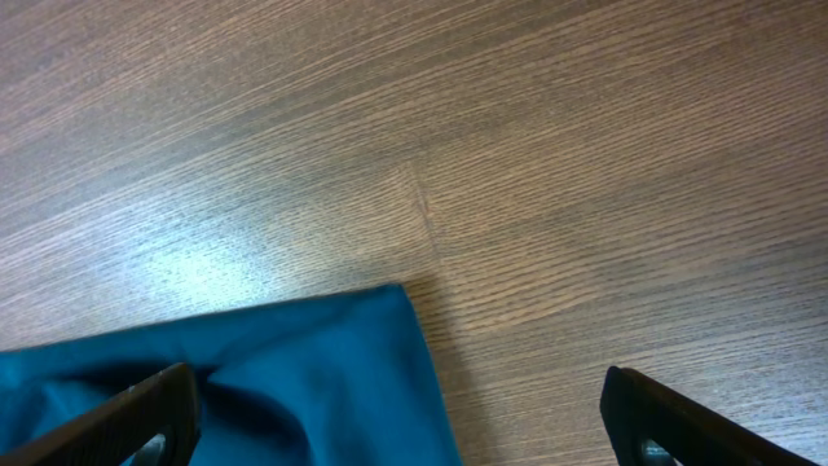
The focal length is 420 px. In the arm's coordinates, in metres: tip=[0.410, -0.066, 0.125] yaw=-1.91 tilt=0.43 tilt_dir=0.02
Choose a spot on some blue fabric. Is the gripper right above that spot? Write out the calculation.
Blue fabric: at (315, 370)
Spot straight below the gripper: (450, 289)
Error right in the picture ≈ -0.075 m
Error up in the picture ≈ -0.048 m
Picture right, in the arm's axes = (cos(yaw), sin(yaw)) = (cos(-1.91), sin(-1.91)) = (-0.333, -0.943)
Picture up, in the arm's axes = (-sin(yaw), cos(yaw)) = (0.943, -0.333)
Move = error right · picture right + error up · picture up = -0.075 · (-0.333, -0.943) + (-0.048) · (0.943, -0.333) = (-0.020, 0.087) m
Goal = tip + move = (0.410, -0.066) + (-0.020, 0.087) = (0.390, 0.021) m
Distance to move = √((-0.020)² + 0.087²) = 0.089 m
Lined up (within 0.02 m)? 0.089 ≥ 0.02, so no
